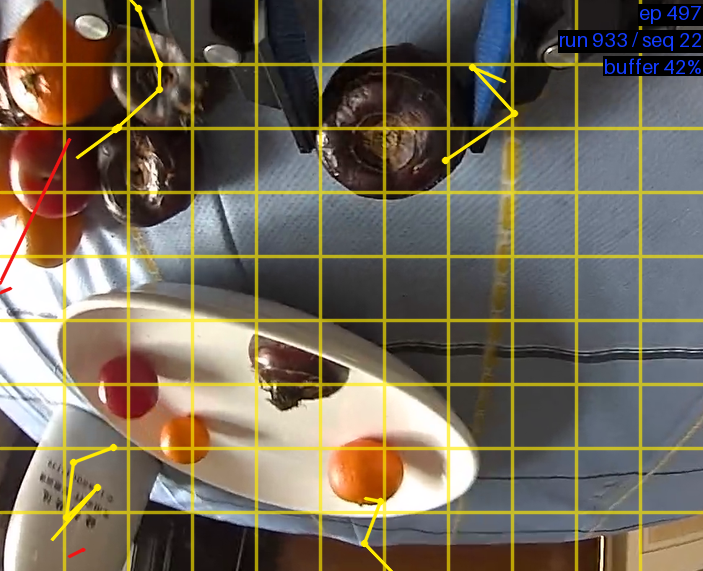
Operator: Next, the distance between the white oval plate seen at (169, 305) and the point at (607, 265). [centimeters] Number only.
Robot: 16.7
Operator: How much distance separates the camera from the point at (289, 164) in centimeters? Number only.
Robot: 14.8
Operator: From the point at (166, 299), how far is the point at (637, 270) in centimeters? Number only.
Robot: 18.3
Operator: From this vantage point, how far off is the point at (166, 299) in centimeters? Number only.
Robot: 15.7
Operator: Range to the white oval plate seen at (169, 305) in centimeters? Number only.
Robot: 15.5
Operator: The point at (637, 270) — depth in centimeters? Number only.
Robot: 15.0
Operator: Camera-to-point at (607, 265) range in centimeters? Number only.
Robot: 15.2
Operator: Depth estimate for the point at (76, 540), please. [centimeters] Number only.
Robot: 31.8
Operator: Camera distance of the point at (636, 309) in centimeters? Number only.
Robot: 16.4
